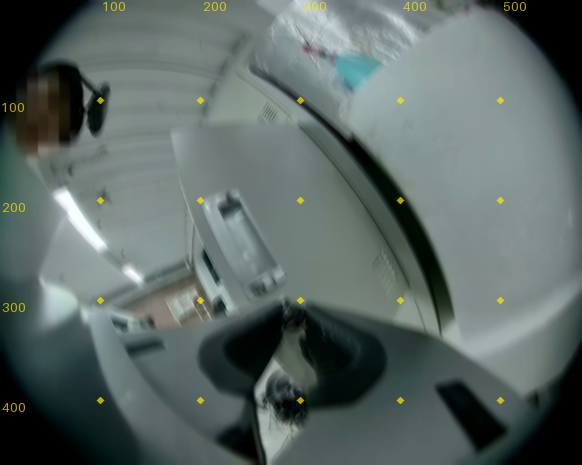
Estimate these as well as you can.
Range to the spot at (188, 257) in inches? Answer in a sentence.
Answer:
In camera coordinates, the spot at (188, 257) has a depth of 148 in.
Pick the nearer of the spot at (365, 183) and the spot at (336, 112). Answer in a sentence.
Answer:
Measured from the camera, the closer of the spot at (365, 183) and the spot at (336, 112) is the spot at (365, 183).
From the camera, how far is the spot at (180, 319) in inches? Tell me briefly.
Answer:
The spot at (180, 319) sits 117 in from the camera.
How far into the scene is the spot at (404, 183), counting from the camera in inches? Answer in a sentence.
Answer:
The spot at (404, 183) has a depth from the camera of 6 in.
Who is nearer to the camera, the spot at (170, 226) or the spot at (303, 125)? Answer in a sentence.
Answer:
In this photo, of the spot at (170, 226) and the spot at (303, 125), the one closer to the camera is the spot at (303, 125).
